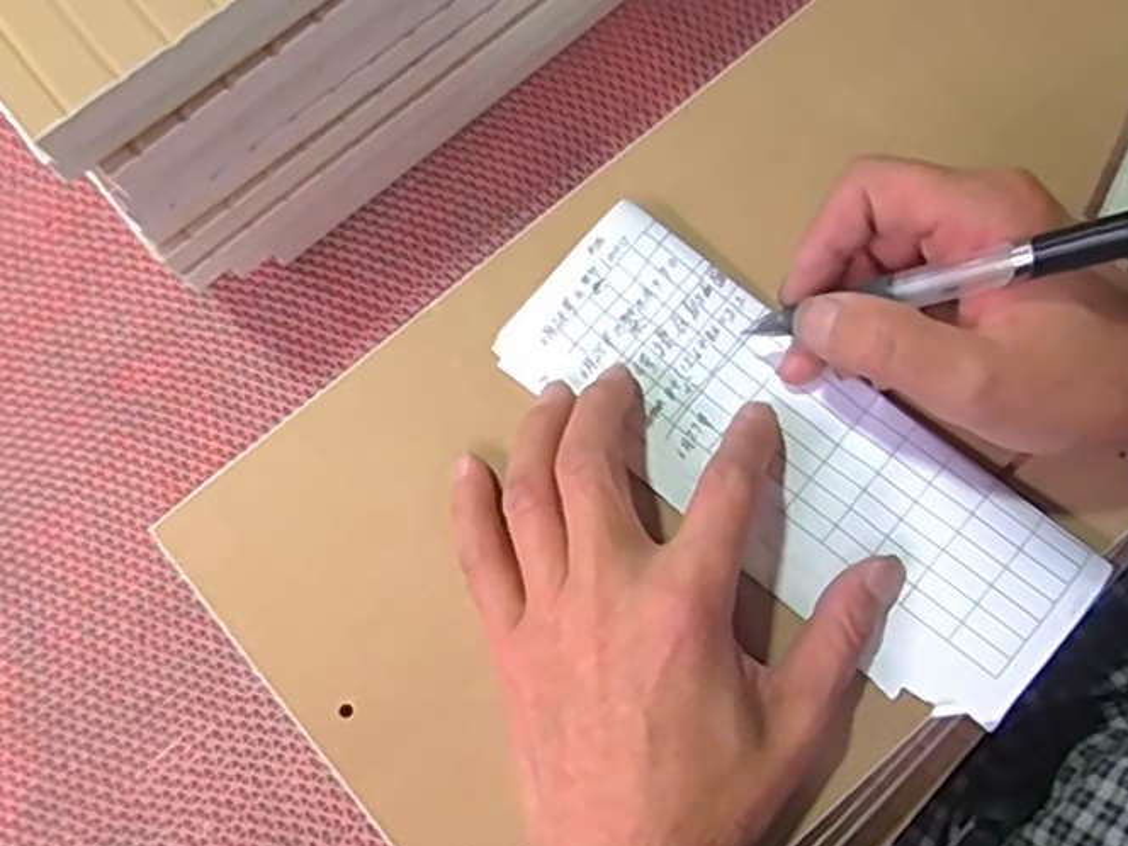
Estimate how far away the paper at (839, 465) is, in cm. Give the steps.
Edge pixels: (540, 285), (1043, 668)
Physical span ≈ 21.5 cm
Span in the image = sqrt((1043 - 540)^2 + (668 - 285)^2) = 632 px
Focal length ≈ 960 px
Depth = focal length * physical span / span in the image = 960 * 21.5 / 632 = 32.7 cm
